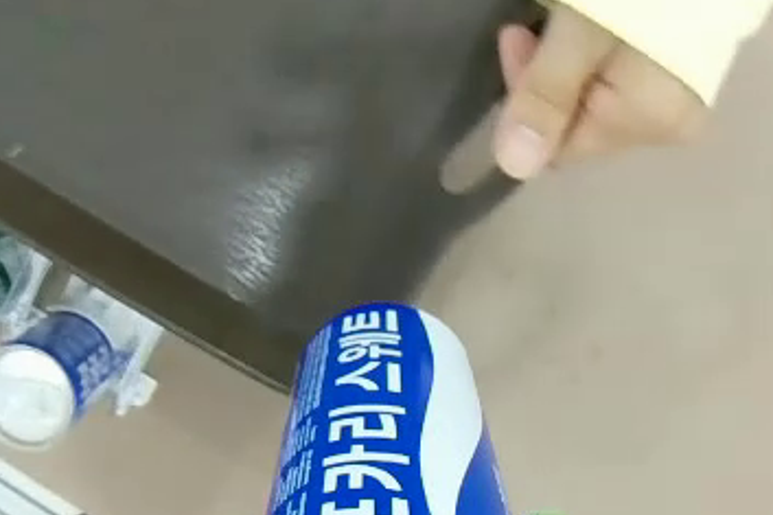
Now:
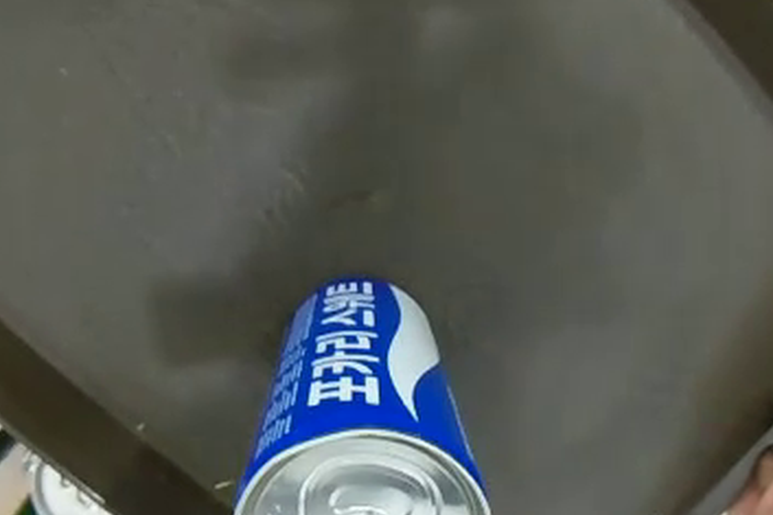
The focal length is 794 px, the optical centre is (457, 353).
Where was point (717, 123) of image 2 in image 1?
out of view
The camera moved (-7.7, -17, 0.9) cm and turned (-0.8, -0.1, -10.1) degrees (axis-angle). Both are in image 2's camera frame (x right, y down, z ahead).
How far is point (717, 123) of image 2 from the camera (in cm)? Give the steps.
Match in image 1: out of view, so can't triangulate
Depth by eye ≈ 27.8 cm
